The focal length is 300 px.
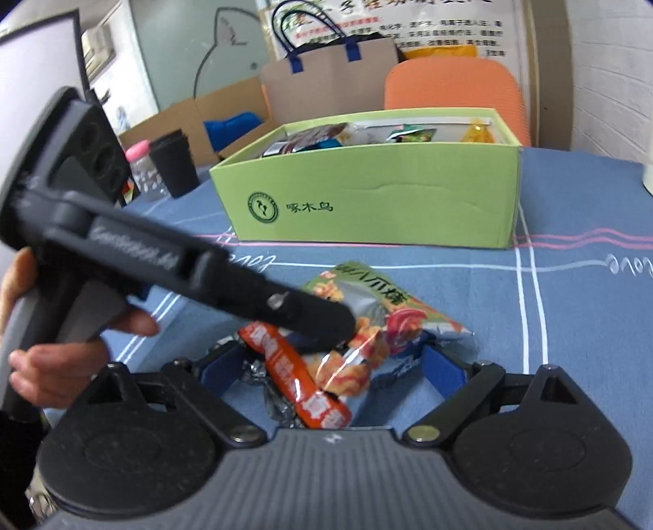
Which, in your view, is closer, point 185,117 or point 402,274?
point 402,274

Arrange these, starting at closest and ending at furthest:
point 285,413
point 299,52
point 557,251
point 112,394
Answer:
1. point 112,394
2. point 285,413
3. point 557,251
4. point 299,52

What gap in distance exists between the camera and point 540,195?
28.1cm

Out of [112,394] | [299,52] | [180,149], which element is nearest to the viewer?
[112,394]

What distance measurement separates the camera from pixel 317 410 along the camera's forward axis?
0.11 metres

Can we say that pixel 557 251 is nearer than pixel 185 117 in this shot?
Yes

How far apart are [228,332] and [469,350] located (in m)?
0.17

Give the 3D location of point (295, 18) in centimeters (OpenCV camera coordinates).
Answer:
(-15.7, -94.9, 84.0)

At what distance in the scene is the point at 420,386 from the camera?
0.16 meters

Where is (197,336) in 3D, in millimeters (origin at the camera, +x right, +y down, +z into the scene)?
(-114, 53, 227)

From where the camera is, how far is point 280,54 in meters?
0.96

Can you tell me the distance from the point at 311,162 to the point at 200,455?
230 millimetres

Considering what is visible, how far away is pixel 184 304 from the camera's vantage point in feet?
0.87

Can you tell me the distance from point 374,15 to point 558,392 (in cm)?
116.5

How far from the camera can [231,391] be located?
0.18 m

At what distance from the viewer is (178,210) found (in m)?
0.47

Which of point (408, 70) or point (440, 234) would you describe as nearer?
point (440, 234)

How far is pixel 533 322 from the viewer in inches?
6.63

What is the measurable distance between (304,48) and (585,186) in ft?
2.95

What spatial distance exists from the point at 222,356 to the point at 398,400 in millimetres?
98

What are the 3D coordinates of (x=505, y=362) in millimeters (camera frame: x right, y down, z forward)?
(100, 53, 154)

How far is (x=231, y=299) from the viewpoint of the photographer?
0.09 metres
